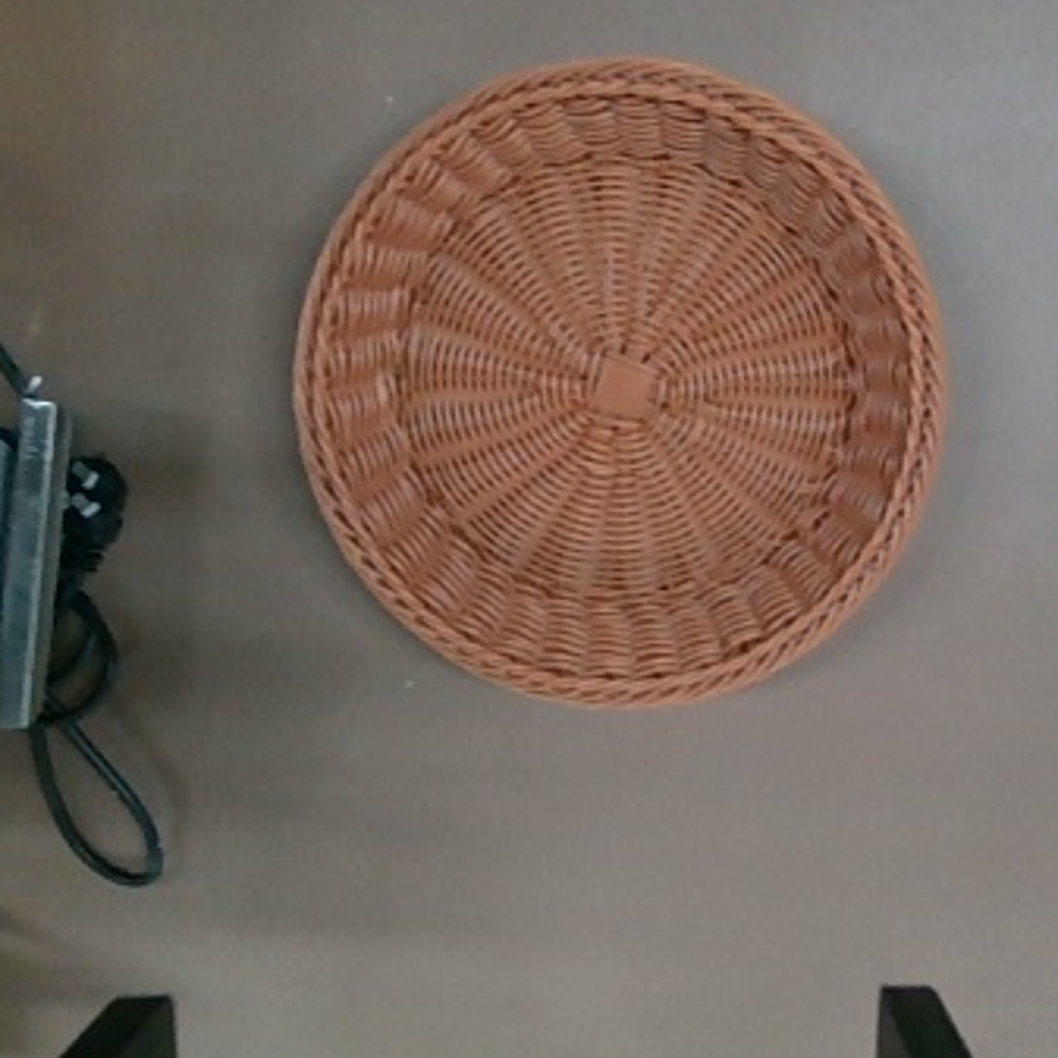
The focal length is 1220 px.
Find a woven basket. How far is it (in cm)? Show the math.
Pixel: (620, 362)
Opposite edges: (296, 383), (943, 383)
Size in pixels = 943 − 296 = 647 px
Physical size ≈ 29.3 cm
Distance from the camera = focal length × physical size / size in pixels = 1220 × 29.3 / 647 = 55.2 cm
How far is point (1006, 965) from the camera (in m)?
0.678
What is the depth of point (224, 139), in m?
0.577
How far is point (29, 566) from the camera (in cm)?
54.1
